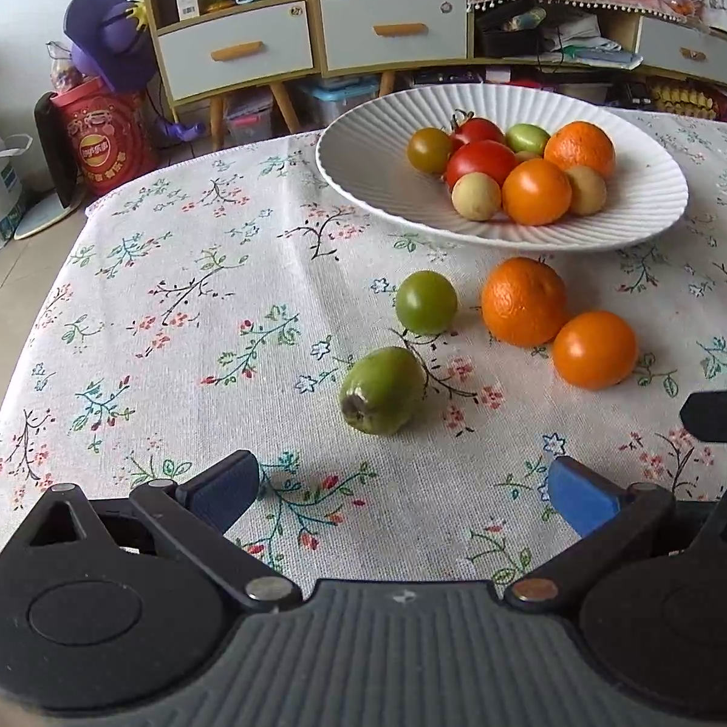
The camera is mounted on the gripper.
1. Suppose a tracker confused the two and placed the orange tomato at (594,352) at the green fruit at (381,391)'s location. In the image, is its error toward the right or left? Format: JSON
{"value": "left"}
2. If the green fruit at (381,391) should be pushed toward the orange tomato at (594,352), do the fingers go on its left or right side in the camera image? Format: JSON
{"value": "left"}
